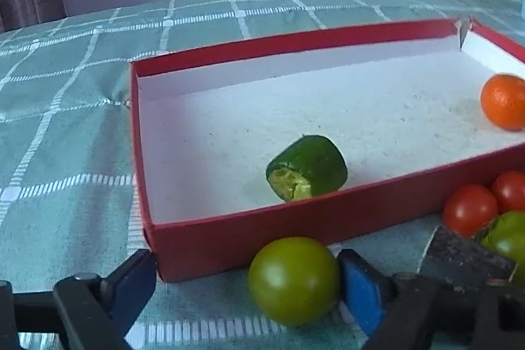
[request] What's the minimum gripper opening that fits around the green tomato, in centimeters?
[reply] 3.2
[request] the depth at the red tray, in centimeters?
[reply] 15.9
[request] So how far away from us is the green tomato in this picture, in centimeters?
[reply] 12.8
